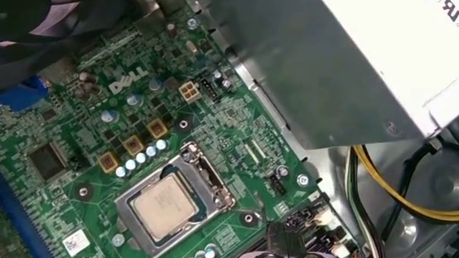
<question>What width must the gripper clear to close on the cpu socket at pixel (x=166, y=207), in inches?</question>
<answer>1.8 inches</answer>
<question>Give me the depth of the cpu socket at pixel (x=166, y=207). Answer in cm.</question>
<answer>20.5 centimeters</answer>
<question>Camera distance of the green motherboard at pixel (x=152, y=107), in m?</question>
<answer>0.220 meters</answer>
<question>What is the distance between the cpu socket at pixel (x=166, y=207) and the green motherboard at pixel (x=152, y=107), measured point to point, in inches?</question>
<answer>2.6 inches</answer>
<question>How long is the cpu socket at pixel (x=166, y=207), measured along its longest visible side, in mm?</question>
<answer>64 millimeters</answer>
